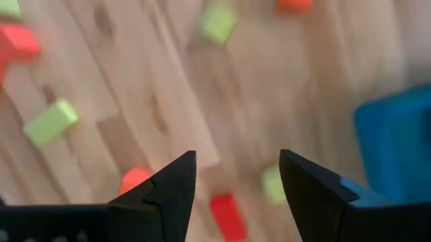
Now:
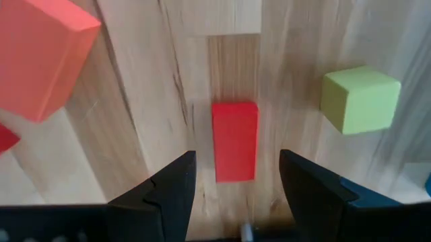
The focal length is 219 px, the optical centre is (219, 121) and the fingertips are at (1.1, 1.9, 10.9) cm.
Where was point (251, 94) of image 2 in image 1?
[228, 189]
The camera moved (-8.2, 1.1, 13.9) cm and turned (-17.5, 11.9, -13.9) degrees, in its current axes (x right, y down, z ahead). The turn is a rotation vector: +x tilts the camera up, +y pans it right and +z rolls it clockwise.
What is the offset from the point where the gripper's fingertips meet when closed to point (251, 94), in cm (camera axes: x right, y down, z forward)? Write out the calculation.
Same point in image 1: (228, 189)
Lens distortion: small
Without the rotation = (228, 189) rotated by (17.5, -11.9, 13.9) degrees = (175, 116)
Shift in x = 175 − 251 = -76 px
Pixels from centre = 175 − 219 = -44 px
Depth = (focal length × move right − pixels from centre × move ahead) ÷ shift = (219 × (-8.2) − (-44) × 13.9) ÷ (-76) = (-1795.8 − (-611.6)) ÷ (-76) = -1184.2 ÷ (-76) = 15.6 cm
Right of the camera = (x − centre x) × depth ÷ focal length = (251 − 219) × 15.6 ÷ 219 = 2.3 cm
Down from the camera = (y − centre y) × depth ÷ focal length = (94 − 121) × 15.6 ÷ 219 = -1.9 cm
From the fingertips = (right, down, depth) − fingertips = (2.3, -1.9, 15.6) − (1.1, 1.9, 10.9) = (1.2, -3.8, 4.7) cm
Between the fingers? no
